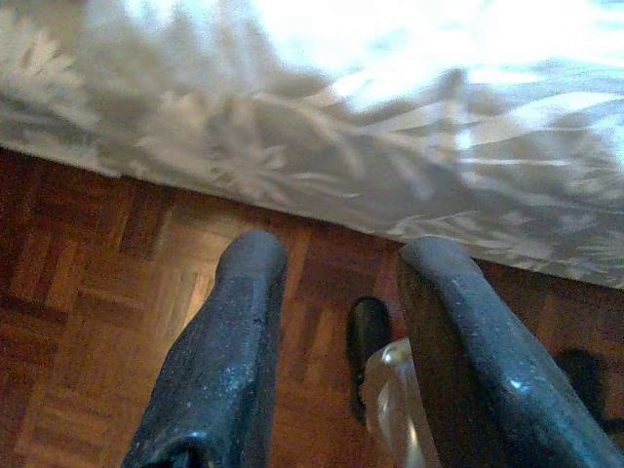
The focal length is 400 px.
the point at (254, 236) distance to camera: 9.6 cm.
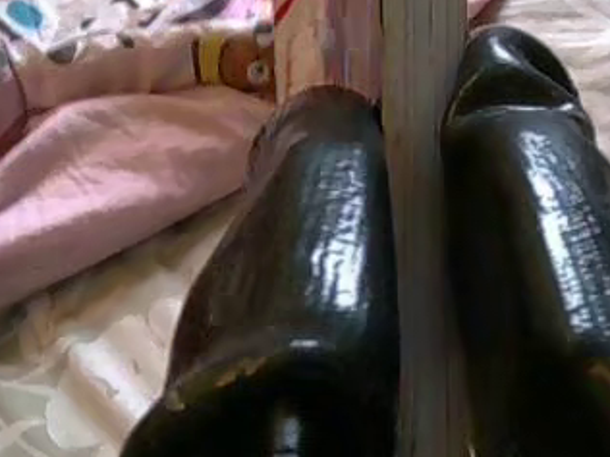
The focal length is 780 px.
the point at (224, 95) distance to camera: 45.2 cm.
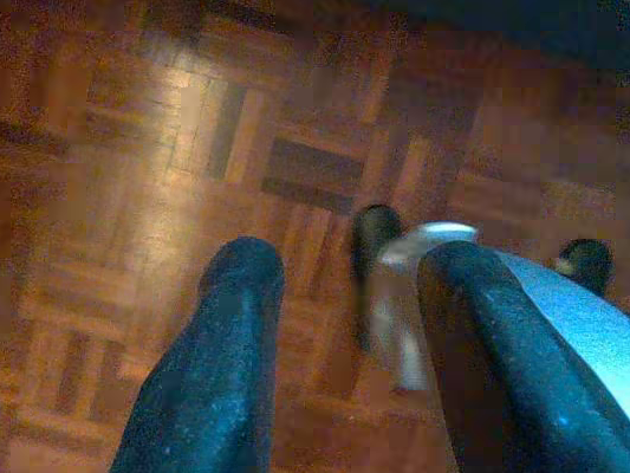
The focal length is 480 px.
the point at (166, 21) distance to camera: 62.1 cm.
